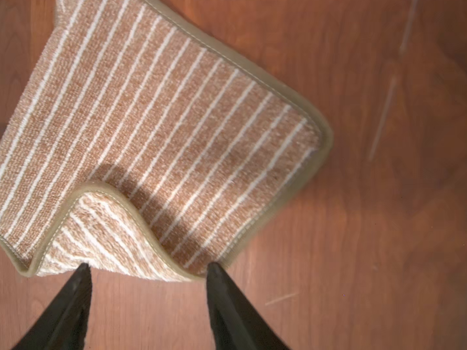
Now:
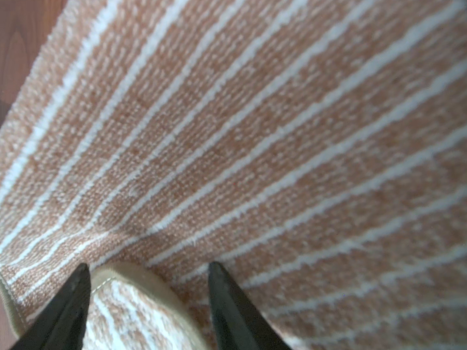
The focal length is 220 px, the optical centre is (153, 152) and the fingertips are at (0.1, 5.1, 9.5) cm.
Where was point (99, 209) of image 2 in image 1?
[69, 152]
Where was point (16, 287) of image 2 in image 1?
[20, 248]
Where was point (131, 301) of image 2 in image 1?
[91, 206]
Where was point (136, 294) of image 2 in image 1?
[91, 195]
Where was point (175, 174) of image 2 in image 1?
[105, 123]
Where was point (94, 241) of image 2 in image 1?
[70, 183]
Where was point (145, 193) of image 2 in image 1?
[93, 138]
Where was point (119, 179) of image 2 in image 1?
[77, 130]
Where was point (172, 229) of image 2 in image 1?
[110, 154]
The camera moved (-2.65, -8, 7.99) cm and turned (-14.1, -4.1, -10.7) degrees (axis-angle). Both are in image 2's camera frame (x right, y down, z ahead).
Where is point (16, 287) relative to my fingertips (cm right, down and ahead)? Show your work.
Same point in image 1: (20, 248)
Lens distortion: small
Corrected for the turn = (20, 248) rotated by (14.1, 4.1, 10.7) degrees = (38, 165)
Disparity in y = 165 - 287 = -122 px
Pixels from centre = 165 - 152 = 13 px
Depth = (focal length * move down - pixels from centre * move ahead) / disparity = (220 * (-8) - 13 * 7.99) / (-122) = (-1760 - 103.87) / (-122) = -1863.87 / (-122) = 15.3 cm
Right of the camera ≈ -9.6 cm
Down from the camera ≈ 8.8 cm
From the fingertips = (right, down, depth) - fingertips = (-9.6, 8.8, 15.3) - (0.1, 5.1, 9.5) = (-9.7, 3.7, 5.8) cm
Would closing now pinch that exact spot? no
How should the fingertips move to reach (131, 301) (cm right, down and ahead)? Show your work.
Same point in image 1: (91, 206)
Lens distortion: small
Corrected for the turn = (91, 206) rotated by (14.1, 4.1, 10.7) degrees = (105, 140)
Disparity in y = 140 - 301 = -161 px
Pixels from centre = 140 - 152 = -12 px
Depth = (focal length * move down - pixels from centre * move ahead) / disparity = (220 * (-8) - (-12) * 7.99) / (-161) = (-1760 - (-95.88)) / (-161) = -1664.12 / (-161) = 10.3 cm
Right of the camera ≈ -1.0 cm
Down from the camera ≈ 6.5 cm
From the fingertips = (right, down, depth) - fingertips = (-1.0, 6.5, 10.3) - (0.1, 5.1, 9.5) = (-1.1, 1.4, 0.8) cm
Would closing now pinch that exact spot? maybe
